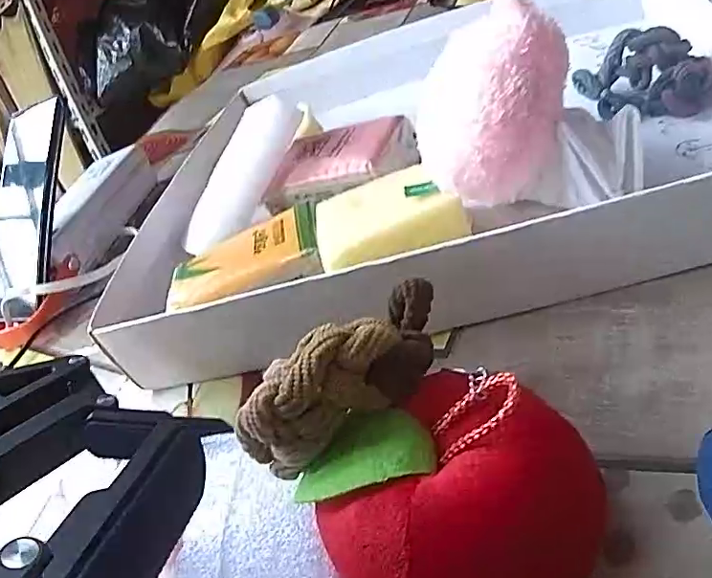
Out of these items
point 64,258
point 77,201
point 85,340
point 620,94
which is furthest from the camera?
point 77,201

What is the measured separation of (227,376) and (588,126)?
6.77 inches

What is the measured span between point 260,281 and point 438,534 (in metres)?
0.145

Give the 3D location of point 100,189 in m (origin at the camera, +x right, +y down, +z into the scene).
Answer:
(-0.201, -0.073, 0.426)

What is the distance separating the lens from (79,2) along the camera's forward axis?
3.470 feet

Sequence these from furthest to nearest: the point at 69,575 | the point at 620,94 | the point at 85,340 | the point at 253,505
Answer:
the point at 85,340 > the point at 620,94 > the point at 253,505 > the point at 69,575

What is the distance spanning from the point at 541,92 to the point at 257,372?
15.1cm

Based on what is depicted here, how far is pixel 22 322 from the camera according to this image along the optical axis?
1.167 ft

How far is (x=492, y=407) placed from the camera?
0.394 ft

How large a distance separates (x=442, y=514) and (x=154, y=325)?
15.1 cm

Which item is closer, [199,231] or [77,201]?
[199,231]

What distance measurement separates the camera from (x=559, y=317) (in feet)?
0.630

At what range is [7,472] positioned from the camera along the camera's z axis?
0.507 ft

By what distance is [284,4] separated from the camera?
0.925 metres

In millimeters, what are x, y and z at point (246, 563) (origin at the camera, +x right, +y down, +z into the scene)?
(-31, 73, 145)

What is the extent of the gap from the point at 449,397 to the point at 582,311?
82 millimetres

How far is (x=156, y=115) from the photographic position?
123.3 centimetres

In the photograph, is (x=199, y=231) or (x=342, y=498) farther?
(x=199, y=231)

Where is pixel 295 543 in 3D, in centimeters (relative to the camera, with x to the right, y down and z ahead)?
(-1.8, 6.6, 14.5)

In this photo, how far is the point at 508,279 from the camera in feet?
0.614

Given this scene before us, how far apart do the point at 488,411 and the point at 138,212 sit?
1.327ft

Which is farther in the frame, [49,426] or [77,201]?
[77,201]

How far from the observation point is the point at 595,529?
0.375ft
